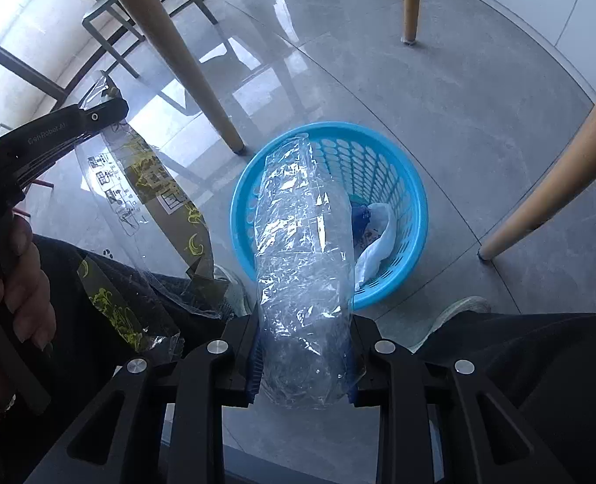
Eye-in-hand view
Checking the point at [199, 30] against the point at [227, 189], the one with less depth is the point at [227, 189].
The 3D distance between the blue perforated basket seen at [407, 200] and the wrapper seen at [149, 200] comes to 32 centimeters.
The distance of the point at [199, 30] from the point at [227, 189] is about 87 centimeters.
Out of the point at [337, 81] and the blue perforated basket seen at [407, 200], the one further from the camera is the point at [337, 81].
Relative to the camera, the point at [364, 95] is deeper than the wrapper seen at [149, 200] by 46 centimeters.
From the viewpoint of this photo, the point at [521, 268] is 45 centimeters away.
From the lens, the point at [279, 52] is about 72 centimeters away.
